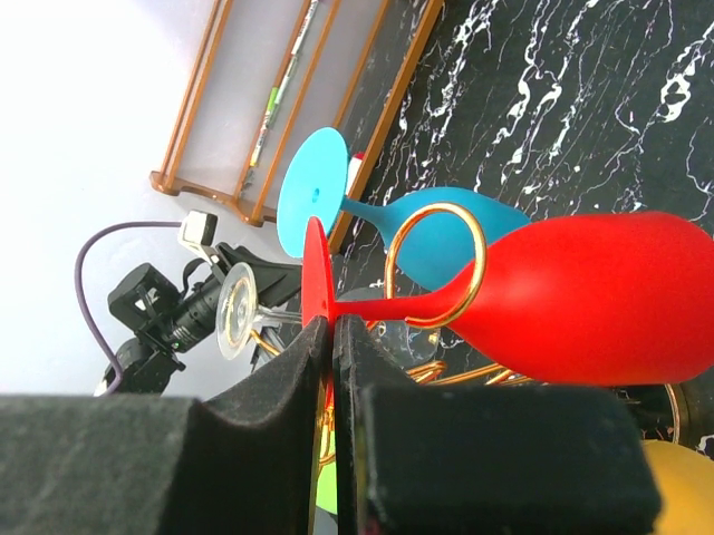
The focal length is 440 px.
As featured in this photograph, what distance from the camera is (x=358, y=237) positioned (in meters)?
0.749

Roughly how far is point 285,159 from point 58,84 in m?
0.358

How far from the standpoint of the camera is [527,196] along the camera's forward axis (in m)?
0.494

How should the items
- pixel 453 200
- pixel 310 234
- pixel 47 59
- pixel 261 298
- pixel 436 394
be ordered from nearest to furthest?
1. pixel 436 394
2. pixel 310 234
3. pixel 453 200
4. pixel 261 298
5. pixel 47 59

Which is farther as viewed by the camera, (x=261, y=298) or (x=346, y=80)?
(x=346, y=80)

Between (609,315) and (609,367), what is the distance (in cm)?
2.4

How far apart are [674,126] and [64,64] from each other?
773 mm

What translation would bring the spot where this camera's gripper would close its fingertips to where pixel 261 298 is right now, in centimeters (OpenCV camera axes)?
(-10.8, 1.5, 38.3)

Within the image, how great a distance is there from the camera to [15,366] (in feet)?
2.465

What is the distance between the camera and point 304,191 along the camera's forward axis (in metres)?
0.258

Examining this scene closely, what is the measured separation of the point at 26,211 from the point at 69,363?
28.9cm

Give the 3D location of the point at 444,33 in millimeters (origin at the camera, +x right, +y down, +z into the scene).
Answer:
(132, -362, 662)

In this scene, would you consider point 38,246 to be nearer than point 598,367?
No

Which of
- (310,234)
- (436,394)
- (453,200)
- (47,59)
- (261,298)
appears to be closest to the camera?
(436,394)

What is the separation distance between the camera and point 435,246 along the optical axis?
0.935 ft

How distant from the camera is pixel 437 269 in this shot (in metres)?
0.288

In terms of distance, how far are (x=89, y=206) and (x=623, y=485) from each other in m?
0.838

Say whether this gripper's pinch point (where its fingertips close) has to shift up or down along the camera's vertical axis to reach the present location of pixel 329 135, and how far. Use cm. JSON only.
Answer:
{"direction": "up", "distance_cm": 9.3}

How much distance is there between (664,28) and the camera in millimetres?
406

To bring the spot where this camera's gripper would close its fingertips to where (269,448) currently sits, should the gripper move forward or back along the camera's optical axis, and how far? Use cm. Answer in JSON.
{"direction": "back", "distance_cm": 9.3}

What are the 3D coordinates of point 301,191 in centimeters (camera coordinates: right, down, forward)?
(-3.3, -4.8, 26.0)

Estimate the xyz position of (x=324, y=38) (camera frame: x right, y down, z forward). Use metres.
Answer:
(-0.056, -0.388, 0.724)

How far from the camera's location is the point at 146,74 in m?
0.690

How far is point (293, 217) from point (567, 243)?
14.9 cm

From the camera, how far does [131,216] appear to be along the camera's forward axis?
0.756 meters

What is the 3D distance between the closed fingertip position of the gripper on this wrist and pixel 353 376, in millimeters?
63

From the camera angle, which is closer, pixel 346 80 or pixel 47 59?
pixel 47 59
